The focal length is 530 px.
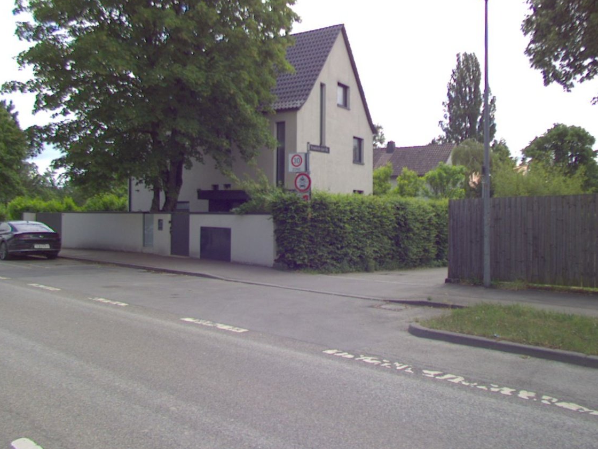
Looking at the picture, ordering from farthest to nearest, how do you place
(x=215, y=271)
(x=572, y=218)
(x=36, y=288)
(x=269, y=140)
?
1. (x=269, y=140)
2. (x=215, y=271)
3. (x=36, y=288)
4. (x=572, y=218)

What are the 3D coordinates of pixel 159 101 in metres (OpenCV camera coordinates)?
(-4.69, -4.06, 18.16)

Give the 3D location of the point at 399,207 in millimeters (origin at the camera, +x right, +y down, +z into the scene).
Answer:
(3974, -644, 20874)

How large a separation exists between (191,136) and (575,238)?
12.0 m

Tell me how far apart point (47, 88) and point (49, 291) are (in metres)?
9.82

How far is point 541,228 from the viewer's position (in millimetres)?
10783

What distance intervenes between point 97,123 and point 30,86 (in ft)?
8.87

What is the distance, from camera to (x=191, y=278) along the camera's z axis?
14875mm

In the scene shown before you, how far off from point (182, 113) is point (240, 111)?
220 centimetres

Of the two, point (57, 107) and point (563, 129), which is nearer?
point (57, 107)

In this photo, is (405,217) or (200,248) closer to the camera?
(200,248)

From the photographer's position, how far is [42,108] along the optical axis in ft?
64.2

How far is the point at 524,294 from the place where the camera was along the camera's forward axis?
33.4 ft

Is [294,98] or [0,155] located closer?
[294,98]

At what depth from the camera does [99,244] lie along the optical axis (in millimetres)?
23974

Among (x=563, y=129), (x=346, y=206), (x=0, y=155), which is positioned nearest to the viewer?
(x=346, y=206)

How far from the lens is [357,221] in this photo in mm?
18134

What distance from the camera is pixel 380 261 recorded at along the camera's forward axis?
1968cm

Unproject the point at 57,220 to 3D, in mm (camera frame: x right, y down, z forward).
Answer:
(-12315, -220, 27942)

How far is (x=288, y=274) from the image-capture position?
15.7 meters

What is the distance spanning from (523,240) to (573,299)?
1.74 m

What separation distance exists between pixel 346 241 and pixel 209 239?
466 cm

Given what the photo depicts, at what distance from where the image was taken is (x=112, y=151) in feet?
60.2
